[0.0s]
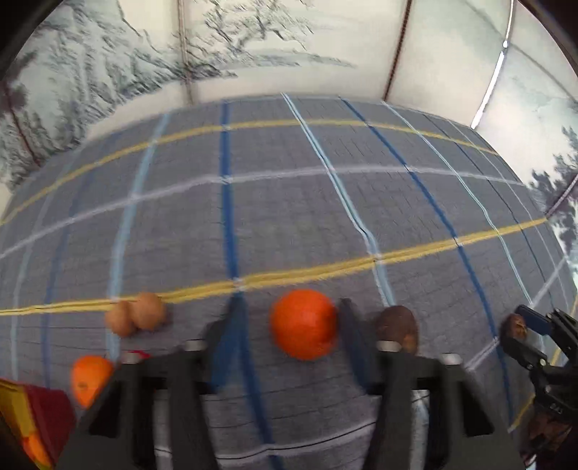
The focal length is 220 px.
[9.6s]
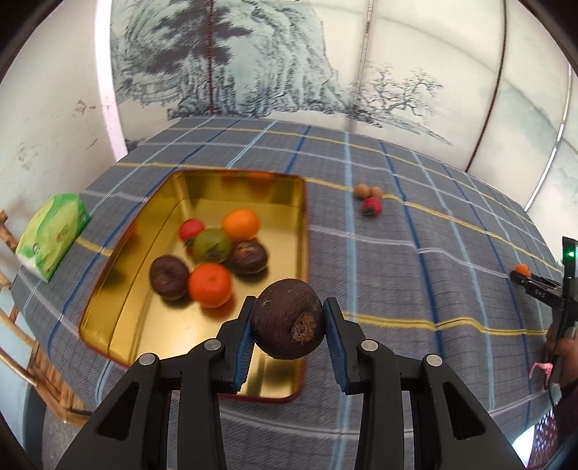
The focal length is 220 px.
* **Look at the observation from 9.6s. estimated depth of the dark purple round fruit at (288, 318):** 9 centimetres.
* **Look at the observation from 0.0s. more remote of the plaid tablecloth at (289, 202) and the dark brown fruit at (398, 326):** The plaid tablecloth.
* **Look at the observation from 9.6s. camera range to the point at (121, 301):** 17 centimetres.
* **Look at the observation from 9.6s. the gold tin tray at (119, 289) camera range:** 17 centimetres.
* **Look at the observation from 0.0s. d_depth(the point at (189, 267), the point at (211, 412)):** 5 centimetres.
